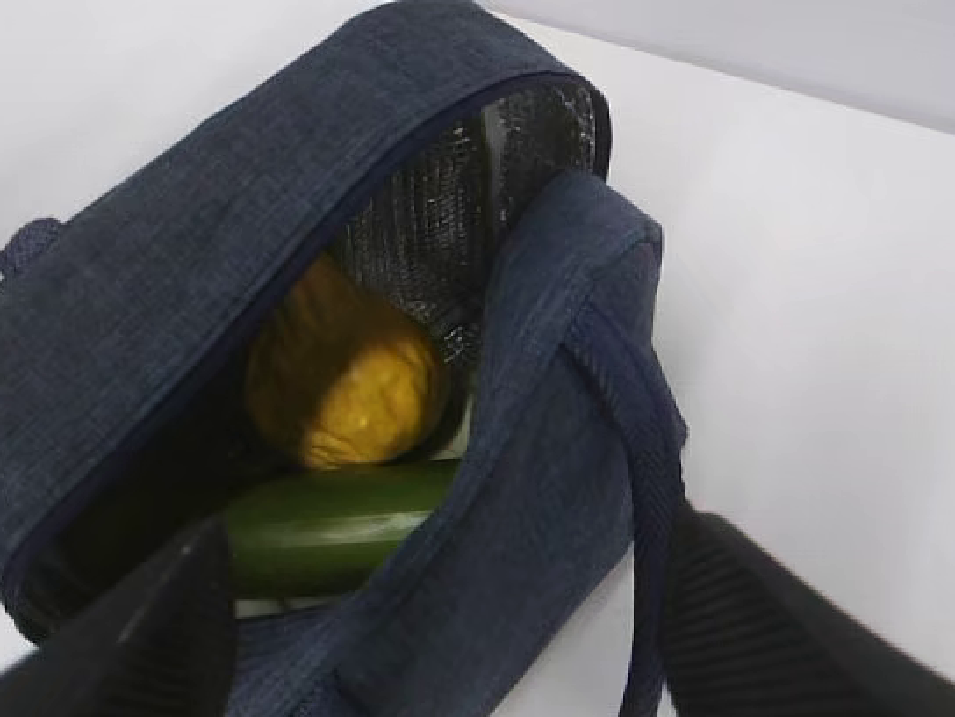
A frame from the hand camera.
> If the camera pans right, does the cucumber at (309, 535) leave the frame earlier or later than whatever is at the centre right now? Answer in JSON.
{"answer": "earlier"}
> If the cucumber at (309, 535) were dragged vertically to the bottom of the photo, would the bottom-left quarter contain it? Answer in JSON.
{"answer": "yes"}
